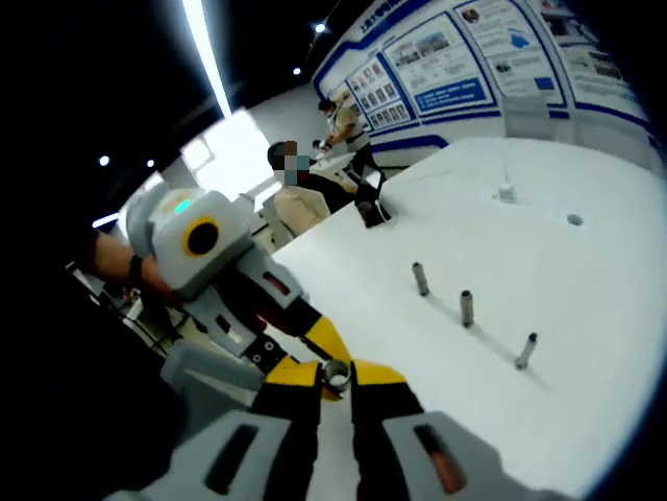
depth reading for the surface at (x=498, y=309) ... 222 millimeters
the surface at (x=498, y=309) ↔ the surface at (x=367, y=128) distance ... 3946 millimeters
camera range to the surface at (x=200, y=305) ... 136 millimeters
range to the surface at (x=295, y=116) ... 3840 millimeters
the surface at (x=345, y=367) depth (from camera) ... 128 millimeters
